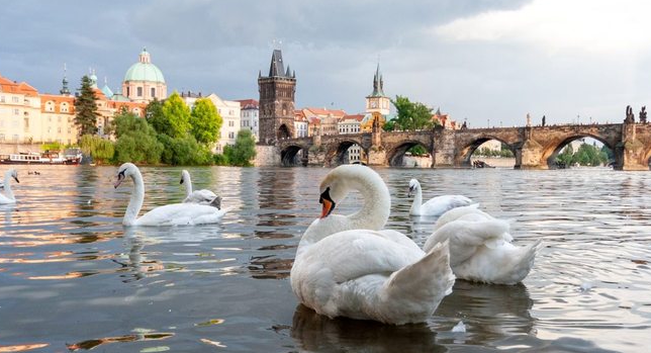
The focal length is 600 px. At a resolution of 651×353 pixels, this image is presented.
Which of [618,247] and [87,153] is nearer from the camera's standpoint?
[618,247]

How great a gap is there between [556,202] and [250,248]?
11.1m

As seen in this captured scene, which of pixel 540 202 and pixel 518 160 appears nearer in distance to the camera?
pixel 540 202

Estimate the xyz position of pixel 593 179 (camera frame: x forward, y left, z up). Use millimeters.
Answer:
(36864, -16661, -190)

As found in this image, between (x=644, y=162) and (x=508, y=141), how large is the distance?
56.1ft

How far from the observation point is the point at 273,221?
1037 centimetres

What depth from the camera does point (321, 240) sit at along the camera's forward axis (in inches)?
162

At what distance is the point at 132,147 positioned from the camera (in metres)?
60.7

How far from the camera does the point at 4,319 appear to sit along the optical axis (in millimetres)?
3933

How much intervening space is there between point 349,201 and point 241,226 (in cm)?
548

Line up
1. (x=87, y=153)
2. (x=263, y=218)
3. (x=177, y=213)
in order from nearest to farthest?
(x=177, y=213)
(x=263, y=218)
(x=87, y=153)

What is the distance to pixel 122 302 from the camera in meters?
4.36

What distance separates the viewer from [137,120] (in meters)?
65.3

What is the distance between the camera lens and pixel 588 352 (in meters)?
3.32

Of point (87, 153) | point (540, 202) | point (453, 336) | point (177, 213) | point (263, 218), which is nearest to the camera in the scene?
point (453, 336)

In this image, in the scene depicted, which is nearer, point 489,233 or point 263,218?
point 489,233

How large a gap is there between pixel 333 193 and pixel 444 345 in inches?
66.2

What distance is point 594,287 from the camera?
494 centimetres

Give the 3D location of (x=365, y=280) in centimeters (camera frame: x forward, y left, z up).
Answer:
(369, -25, -64)

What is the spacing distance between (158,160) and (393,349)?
208 ft

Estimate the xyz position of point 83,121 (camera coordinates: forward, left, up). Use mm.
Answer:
(79828, 32339, 7292)

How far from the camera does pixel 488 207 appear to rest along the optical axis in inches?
543

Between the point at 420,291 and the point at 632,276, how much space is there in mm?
3043
